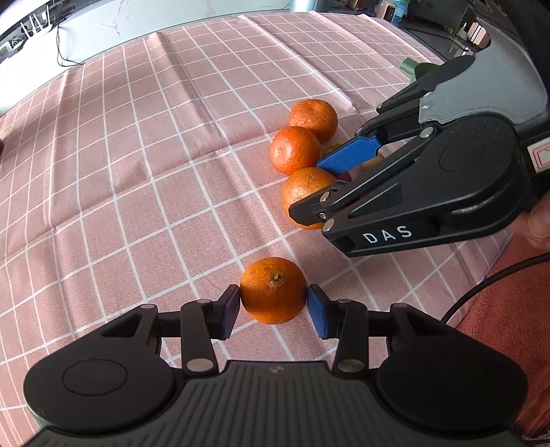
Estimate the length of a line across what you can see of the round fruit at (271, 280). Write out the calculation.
Real size ≈ 4.0 cm
Edge pixels: (269, 257), (277, 323)
Size in the image = sqrt((277 - 269)^2 + (323 - 257)^2) = 66 px
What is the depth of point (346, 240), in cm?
10.5
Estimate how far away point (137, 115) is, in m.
0.23
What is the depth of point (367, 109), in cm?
27.4
